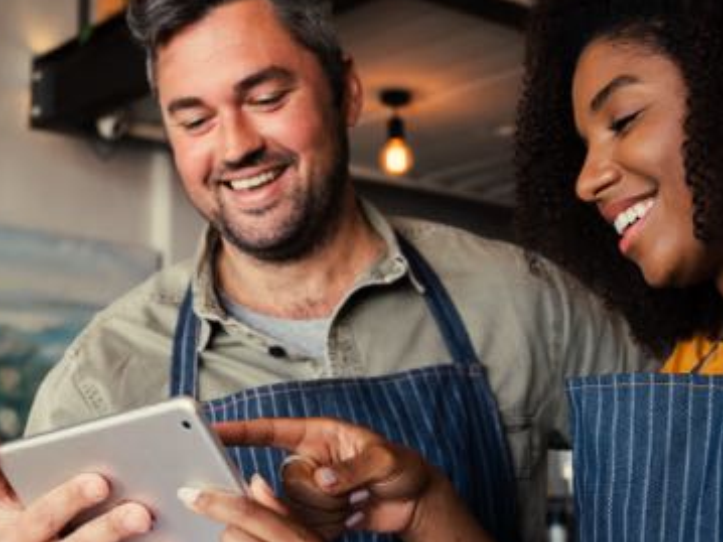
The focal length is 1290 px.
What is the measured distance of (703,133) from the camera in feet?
4.22

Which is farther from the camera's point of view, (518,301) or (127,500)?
(518,301)

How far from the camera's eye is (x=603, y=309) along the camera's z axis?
1908 mm

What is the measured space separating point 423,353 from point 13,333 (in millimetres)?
3442

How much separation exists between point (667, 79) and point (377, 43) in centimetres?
354

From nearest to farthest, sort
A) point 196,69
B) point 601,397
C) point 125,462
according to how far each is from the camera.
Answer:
point 125,462, point 601,397, point 196,69

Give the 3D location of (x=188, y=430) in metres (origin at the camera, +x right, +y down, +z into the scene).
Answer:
(-0.14, 0.13, 1.05)

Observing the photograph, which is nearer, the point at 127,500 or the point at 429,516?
the point at 127,500

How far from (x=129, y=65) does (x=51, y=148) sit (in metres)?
0.84

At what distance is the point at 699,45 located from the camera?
131 centimetres

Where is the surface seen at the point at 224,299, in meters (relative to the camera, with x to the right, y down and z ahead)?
(-0.20, 0.04, 1.85)

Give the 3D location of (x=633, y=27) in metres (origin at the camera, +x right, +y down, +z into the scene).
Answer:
(0.29, -0.26, 1.42)

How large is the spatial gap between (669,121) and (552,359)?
593 millimetres

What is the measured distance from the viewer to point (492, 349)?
6.03 feet

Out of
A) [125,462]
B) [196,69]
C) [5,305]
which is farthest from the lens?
[5,305]

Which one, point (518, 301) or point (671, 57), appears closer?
point (671, 57)

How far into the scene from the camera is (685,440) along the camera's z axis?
1.24 meters

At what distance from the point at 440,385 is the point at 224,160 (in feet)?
1.38

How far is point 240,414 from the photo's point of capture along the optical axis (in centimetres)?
166

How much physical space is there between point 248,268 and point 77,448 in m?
0.75

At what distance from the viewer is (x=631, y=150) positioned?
1365 millimetres

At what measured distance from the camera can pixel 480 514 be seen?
173 centimetres

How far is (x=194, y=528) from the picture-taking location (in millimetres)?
1148
